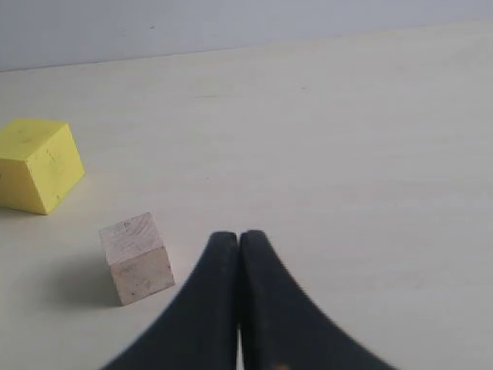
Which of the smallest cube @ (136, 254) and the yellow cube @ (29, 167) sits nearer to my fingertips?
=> the smallest cube
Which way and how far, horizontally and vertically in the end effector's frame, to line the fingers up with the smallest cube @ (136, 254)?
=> 0.063 m left / 0.112 m down
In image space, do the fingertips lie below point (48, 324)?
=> no
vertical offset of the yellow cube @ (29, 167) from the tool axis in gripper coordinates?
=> 0.090 m down
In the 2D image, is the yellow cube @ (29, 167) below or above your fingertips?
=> above
